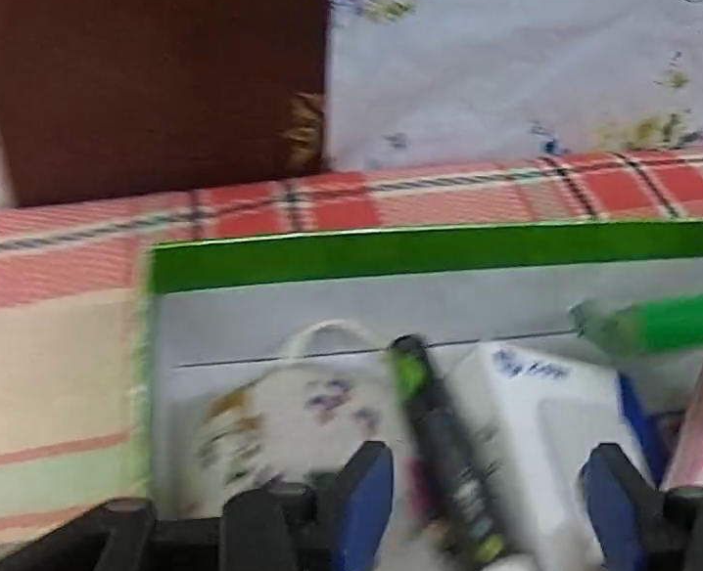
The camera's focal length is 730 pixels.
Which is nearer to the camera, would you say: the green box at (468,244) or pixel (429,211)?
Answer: the green box at (468,244)
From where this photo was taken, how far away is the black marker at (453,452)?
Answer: 21.0 cm
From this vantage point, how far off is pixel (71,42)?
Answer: 30.2 cm
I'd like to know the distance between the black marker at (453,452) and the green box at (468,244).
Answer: 8.1 cm
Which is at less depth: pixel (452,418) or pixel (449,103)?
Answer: pixel (452,418)
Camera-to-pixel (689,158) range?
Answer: 41.6 cm
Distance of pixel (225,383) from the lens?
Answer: 24.8 cm
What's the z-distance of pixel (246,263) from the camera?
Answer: 24.8 cm
